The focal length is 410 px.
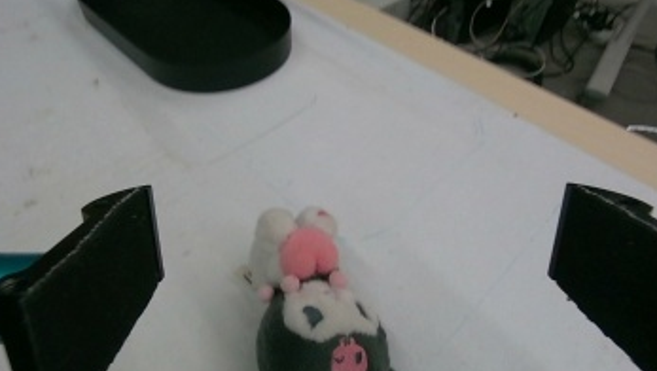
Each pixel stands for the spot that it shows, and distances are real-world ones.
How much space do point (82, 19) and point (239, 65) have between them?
0.24 m

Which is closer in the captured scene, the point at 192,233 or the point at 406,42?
the point at 192,233

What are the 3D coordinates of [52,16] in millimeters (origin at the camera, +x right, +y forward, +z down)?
(-320, 458, -196)

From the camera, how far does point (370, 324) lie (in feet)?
0.63

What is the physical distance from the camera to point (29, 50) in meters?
0.41

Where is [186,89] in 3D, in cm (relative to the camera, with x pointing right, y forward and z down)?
(-12.9, 36.8, -8.7)

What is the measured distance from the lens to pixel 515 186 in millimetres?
306

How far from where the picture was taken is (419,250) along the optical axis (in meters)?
0.27

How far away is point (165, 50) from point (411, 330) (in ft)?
1.16

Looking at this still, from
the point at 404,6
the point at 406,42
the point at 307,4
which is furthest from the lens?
the point at 404,6

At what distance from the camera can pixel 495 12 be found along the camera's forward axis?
5.161ft

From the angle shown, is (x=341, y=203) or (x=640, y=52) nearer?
(x=341, y=203)

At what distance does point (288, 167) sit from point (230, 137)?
6.0 centimetres

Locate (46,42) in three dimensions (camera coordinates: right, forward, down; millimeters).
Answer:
(-301, 422, -153)

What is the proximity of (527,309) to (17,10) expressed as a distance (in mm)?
600

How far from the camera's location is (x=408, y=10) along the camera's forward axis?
1.63 meters

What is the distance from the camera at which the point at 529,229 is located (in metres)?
0.28

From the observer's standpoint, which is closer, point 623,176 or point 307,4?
point 623,176

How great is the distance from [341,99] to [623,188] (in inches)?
8.89

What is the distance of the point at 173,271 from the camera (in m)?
0.25

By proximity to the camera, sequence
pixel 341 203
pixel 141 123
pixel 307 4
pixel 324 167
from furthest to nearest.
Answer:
pixel 307 4
pixel 141 123
pixel 324 167
pixel 341 203

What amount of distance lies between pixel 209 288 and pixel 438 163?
0.621ft

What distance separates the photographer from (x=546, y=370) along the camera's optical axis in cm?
22.3
